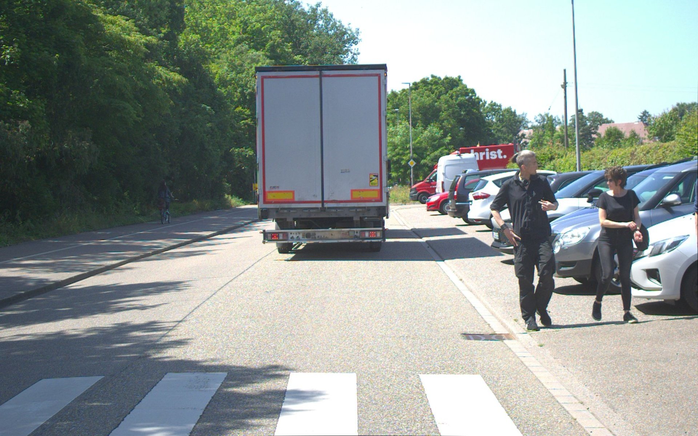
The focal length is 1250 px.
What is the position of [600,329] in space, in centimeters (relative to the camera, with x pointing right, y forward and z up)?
(259, 1270, -118)

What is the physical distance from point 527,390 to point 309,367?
1.98 metres

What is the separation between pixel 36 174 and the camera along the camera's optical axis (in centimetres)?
3922

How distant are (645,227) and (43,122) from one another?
28435mm

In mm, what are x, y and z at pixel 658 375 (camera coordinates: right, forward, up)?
(2434, 9728, -1256)

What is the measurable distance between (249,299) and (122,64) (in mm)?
30778

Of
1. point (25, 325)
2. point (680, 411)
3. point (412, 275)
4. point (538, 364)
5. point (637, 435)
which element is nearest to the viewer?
point (637, 435)

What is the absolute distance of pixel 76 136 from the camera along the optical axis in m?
43.9

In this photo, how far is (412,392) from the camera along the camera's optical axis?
9283mm

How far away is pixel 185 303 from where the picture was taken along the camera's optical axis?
16.2m

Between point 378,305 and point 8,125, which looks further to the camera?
point 8,125

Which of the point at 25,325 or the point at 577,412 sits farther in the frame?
the point at 25,325

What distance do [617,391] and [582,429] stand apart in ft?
4.40

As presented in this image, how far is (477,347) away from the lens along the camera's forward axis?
11952mm

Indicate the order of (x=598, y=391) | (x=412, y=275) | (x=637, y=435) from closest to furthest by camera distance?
(x=637, y=435) → (x=598, y=391) → (x=412, y=275)

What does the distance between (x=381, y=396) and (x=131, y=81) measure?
39030 millimetres

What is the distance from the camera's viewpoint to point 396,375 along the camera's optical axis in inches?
395

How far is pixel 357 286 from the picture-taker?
60.1ft

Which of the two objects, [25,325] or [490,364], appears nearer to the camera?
[490,364]

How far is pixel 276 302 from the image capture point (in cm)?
1605

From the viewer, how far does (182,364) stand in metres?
10.8

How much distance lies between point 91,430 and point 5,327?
7483 millimetres

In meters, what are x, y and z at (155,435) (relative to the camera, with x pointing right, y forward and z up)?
(-1.18, 7.65, -1.35)
